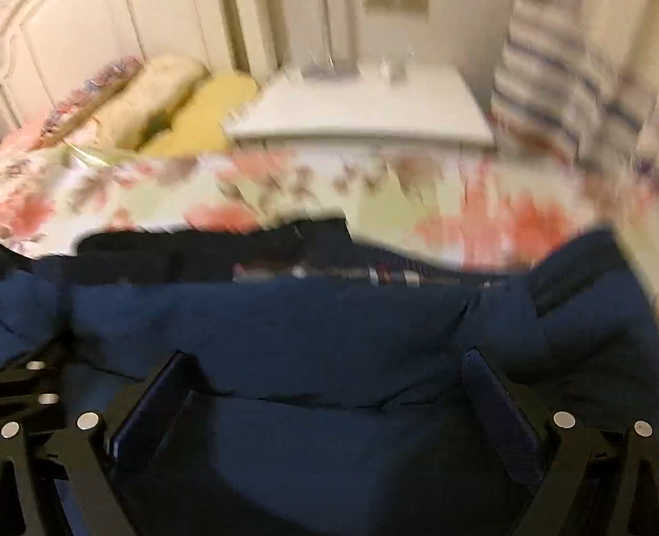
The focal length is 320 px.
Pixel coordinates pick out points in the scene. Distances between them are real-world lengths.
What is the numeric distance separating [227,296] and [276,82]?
0.815 m

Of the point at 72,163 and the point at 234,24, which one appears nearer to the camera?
the point at 72,163

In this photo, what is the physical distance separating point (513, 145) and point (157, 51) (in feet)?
3.457

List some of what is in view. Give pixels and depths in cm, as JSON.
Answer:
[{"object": "jacket", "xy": [299, 324], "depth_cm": 11.8}]

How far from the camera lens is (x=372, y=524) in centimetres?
7.7

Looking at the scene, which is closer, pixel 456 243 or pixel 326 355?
pixel 326 355

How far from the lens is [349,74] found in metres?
0.727

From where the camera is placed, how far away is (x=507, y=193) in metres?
0.221

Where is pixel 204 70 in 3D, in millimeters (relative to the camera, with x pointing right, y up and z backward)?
(-380, 598, -801)

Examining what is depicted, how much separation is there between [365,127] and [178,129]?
0.452 meters

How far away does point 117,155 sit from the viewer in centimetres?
33.6

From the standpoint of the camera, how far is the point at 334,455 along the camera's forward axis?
97 millimetres

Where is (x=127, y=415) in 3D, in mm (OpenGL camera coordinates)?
(-54, -40, -68)

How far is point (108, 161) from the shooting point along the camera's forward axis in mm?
318

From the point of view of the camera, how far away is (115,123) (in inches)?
23.07

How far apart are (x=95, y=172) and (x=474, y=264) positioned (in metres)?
0.400

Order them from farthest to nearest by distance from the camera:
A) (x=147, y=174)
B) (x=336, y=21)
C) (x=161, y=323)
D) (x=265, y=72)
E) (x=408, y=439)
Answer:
(x=265, y=72), (x=336, y=21), (x=147, y=174), (x=161, y=323), (x=408, y=439)

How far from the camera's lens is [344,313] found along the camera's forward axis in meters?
0.118
